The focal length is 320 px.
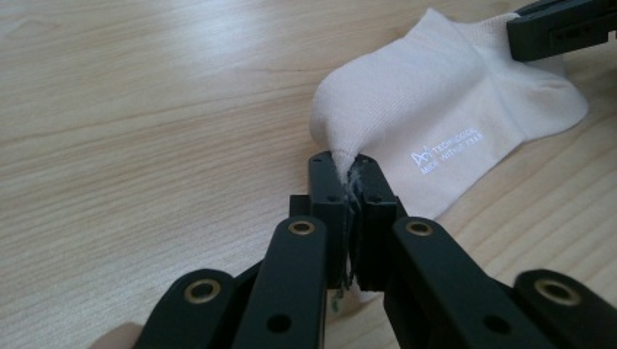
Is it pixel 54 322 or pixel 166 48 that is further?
pixel 166 48

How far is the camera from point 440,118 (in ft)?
0.460

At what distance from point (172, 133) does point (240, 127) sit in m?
0.028

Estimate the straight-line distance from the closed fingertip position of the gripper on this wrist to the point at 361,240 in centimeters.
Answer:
3.5

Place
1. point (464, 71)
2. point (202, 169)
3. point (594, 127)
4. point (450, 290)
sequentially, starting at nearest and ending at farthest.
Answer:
point (450, 290), point (202, 169), point (464, 71), point (594, 127)

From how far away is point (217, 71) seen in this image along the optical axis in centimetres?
15.0

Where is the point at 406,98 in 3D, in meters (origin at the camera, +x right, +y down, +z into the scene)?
(0.036, -0.028, 0.116)

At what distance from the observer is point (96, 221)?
0.111 metres

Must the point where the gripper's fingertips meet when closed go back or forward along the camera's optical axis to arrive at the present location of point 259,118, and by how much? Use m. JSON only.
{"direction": "forward", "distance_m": 0.027}

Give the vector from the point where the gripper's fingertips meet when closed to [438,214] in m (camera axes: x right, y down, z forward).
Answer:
(0.039, 0.007, 0.004)

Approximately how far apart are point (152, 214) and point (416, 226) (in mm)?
92

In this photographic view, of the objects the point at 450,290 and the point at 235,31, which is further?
the point at 235,31

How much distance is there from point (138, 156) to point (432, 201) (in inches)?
4.53

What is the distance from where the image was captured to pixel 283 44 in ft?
0.541

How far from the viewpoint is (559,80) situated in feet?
0.566

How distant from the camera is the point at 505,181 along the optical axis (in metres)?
0.143

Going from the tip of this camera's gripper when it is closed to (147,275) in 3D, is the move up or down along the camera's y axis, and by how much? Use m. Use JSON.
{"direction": "down", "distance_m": 0.026}

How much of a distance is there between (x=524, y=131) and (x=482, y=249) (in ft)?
0.233

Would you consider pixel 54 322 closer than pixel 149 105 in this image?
Yes

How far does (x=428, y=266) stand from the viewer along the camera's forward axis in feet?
0.198

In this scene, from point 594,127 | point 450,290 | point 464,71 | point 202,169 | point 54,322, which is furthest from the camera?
point 594,127

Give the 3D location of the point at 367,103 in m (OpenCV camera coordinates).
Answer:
(0.020, -0.024, 0.109)

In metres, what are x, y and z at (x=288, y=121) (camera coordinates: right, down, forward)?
(-0.009, -0.024, 0.142)

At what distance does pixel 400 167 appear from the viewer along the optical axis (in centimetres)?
12.4

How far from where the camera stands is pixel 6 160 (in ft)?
0.382

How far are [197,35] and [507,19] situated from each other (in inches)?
6.57

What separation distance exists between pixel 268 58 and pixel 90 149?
0.088 metres
